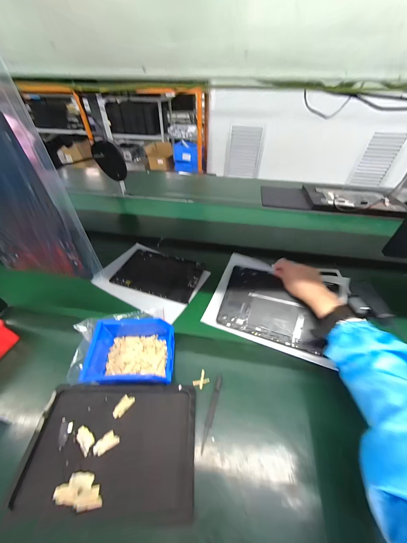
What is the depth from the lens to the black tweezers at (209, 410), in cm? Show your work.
Opposite edges: (220, 375), (200, 454)
True size across the view ~ 14.1 cm
Size in pixels = sqrt((220 - 200)**2 + (454 - 375)**2) = 81 px
Focal length ~ 200 px
Depth = focal length * true size / size in pixels = 200 * 14.1 / 81 = 34.8 cm
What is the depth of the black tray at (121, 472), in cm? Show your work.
Opposite edges: (9, 497), (193, 496)
True size across the view ~ 28.7 cm
Size in pixels = sqrt((193 - 9)**2 + (497 - 496)**2) = 184 px
Depth = focal length * true size / size in pixels = 200 * 28.7 / 184 = 31.2 cm
